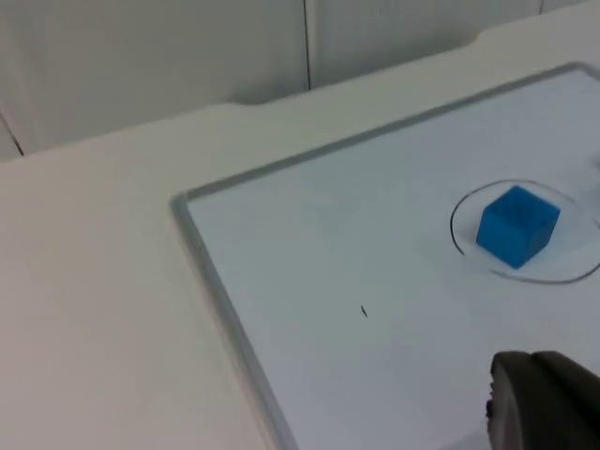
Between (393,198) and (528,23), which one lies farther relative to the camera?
(528,23)

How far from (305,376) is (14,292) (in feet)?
0.992

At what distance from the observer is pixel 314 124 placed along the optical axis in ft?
2.433

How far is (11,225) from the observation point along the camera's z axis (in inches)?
25.05

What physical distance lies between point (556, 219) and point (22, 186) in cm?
58.7

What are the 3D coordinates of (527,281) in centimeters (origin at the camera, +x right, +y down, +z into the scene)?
(20.9, 4.4, 54.3)

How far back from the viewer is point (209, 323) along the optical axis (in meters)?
0.530

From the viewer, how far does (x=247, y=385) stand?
483 mm

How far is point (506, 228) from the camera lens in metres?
0.533

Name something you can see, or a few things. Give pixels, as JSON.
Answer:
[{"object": "ring", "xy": [562, 277]}]

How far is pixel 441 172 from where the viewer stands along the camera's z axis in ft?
2.158

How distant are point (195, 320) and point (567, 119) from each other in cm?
51.3

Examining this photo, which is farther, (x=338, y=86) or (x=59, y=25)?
(x=338, y=86)

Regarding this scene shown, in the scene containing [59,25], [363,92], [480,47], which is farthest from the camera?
[480,47]

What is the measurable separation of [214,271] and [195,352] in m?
0.094

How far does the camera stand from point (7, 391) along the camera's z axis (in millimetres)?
491

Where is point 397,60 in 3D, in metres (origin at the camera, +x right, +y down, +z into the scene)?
(0.141, -0.265, 0.876)

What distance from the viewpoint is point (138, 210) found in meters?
0.643
